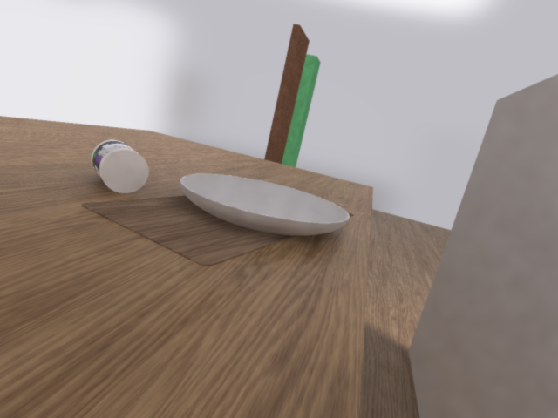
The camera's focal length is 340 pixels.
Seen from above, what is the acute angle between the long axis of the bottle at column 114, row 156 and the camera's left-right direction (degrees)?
about 55°
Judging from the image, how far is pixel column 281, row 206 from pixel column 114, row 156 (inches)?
about 10.9 inches
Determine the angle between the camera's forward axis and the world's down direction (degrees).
about 77°
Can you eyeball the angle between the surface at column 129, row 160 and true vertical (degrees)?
about 0°
